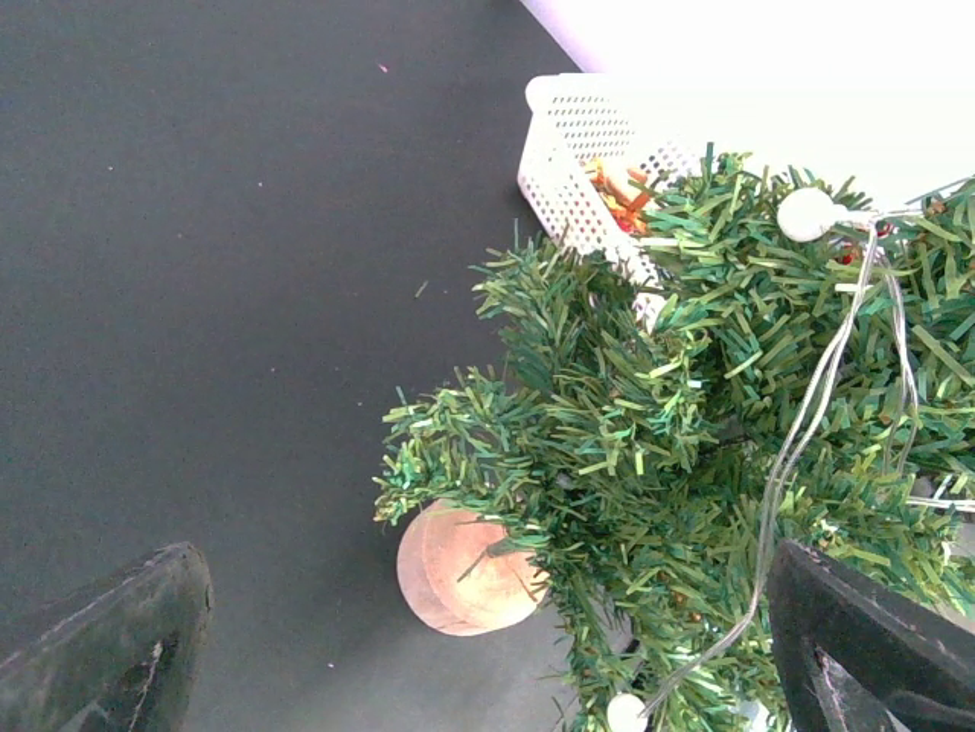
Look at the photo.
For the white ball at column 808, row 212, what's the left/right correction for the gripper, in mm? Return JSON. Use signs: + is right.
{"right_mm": 92}

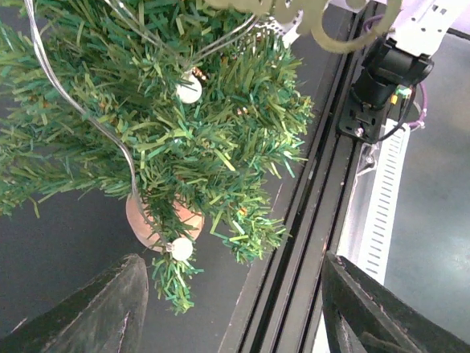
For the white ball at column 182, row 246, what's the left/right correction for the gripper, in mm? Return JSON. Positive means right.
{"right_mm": -38}

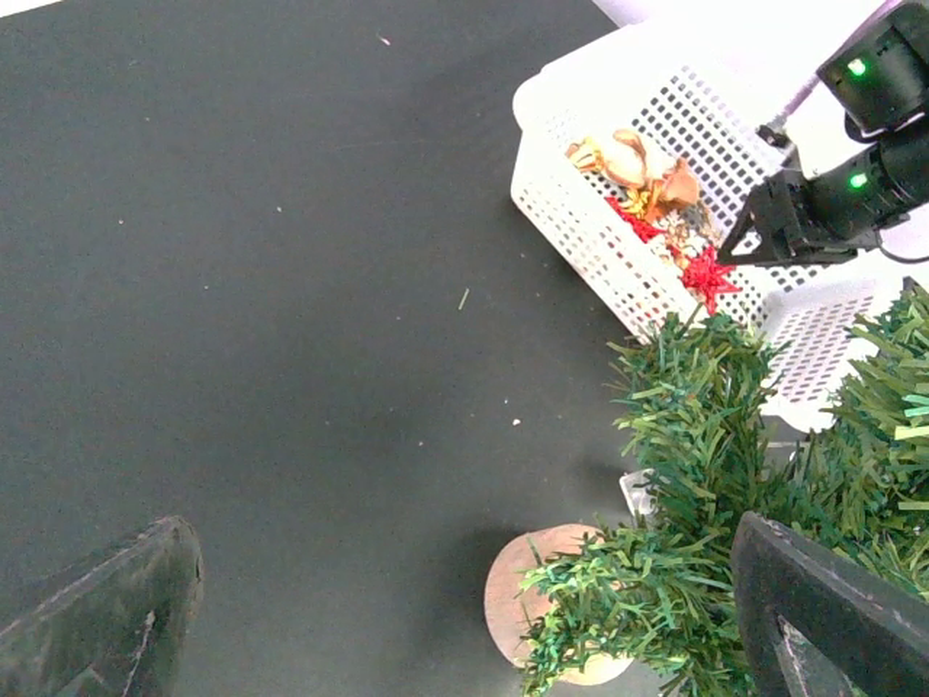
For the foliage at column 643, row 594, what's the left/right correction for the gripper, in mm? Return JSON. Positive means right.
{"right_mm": 60}

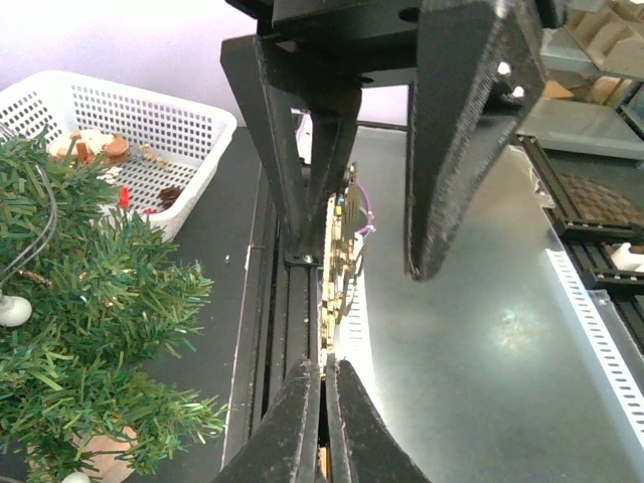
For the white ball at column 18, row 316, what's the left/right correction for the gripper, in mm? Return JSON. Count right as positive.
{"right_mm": -156}

